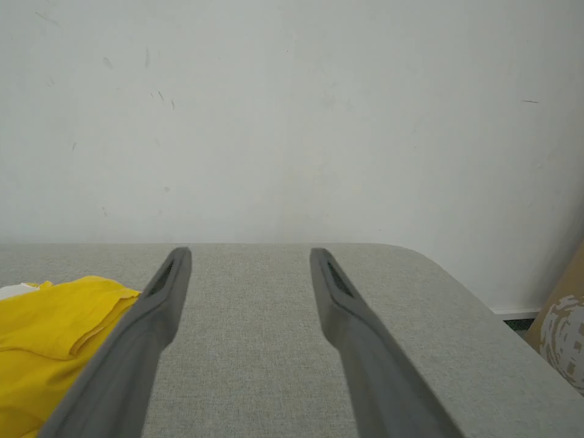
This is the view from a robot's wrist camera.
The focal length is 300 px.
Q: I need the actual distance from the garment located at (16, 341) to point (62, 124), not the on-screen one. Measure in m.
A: 0.447 m
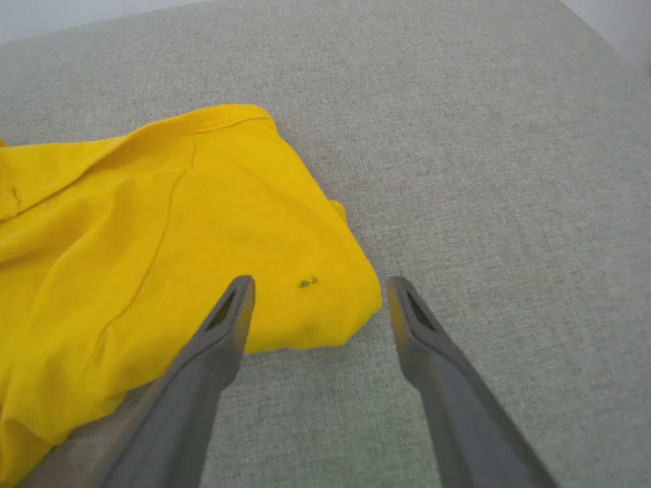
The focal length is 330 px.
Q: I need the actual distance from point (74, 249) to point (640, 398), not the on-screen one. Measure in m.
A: 0.232 m
